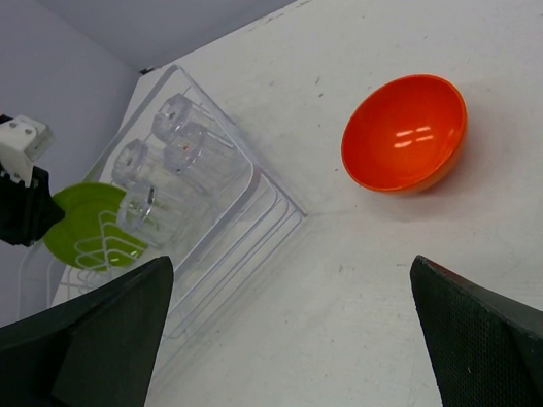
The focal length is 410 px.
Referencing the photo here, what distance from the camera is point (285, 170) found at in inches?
19.53

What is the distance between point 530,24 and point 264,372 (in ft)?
1.363

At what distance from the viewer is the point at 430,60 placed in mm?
414

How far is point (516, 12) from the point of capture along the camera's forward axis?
36.9 cm

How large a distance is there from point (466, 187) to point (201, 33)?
0.653 meters

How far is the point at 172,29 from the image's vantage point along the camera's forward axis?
2.694ft

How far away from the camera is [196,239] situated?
561mm

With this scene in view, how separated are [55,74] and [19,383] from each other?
939 mm

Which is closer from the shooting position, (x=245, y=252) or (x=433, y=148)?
(x=433, y=148)

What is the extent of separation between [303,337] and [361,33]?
370 millimetres

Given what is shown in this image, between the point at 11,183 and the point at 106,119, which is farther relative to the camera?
the point at 106,119

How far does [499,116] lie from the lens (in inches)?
13.44

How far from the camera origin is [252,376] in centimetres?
41.0

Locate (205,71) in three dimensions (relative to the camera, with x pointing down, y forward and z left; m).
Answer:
(-0.240, 0.744, 0.120)

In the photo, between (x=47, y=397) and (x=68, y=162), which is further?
(x=68, y=162)

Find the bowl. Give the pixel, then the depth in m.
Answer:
(404,136), 0.368 m

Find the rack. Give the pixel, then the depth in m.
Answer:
[257, 229], 0.491 m

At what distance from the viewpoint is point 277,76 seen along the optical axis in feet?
1.921

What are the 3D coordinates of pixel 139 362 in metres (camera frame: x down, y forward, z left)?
(0.045, 0.117, 0.037)
